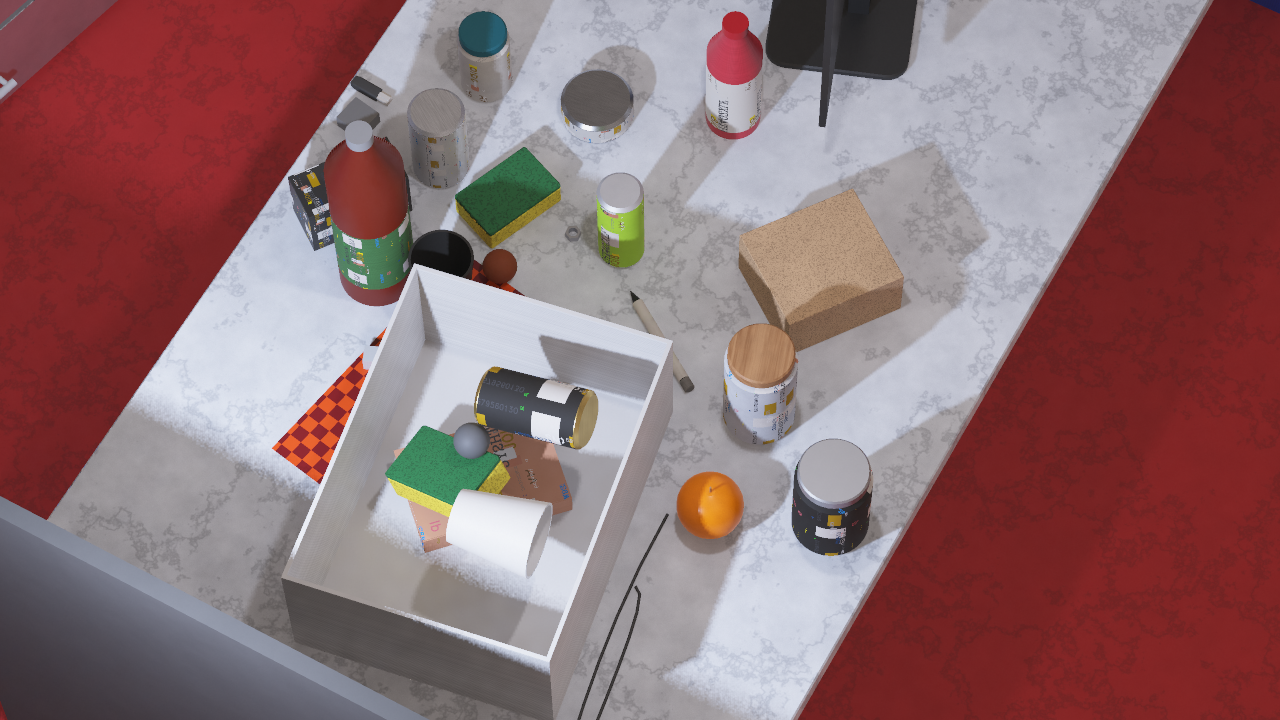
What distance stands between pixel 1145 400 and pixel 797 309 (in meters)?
0.874

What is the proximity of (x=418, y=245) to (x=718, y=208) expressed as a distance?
369 millimetres

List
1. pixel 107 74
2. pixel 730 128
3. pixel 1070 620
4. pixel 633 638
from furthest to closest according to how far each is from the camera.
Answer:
1. pixel 107 74
2. pixel 1070 620
3. pixel 730 128
4. pixel 633 638

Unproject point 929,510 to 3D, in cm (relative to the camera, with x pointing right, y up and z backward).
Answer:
(37.2, -19.3, -497.9)

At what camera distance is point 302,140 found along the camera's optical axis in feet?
17.203

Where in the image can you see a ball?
[499,266]

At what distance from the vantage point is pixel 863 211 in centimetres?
438.8

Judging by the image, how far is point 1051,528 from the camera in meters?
4.965

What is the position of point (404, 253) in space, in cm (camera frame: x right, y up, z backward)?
(-26.5, 12.0, -435.2)

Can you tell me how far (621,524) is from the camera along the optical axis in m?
4.231

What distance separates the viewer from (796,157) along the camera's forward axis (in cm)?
451.0

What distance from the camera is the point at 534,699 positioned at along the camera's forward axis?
4.135 m

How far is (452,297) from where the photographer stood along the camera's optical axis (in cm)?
428.2

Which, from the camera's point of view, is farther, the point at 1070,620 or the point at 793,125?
the point at 1070,620

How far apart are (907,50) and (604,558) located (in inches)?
30.63

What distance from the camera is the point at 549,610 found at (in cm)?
424.0

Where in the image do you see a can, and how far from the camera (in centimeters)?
(438, 138), 439.0 centimeters

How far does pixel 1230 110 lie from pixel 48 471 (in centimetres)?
165.7
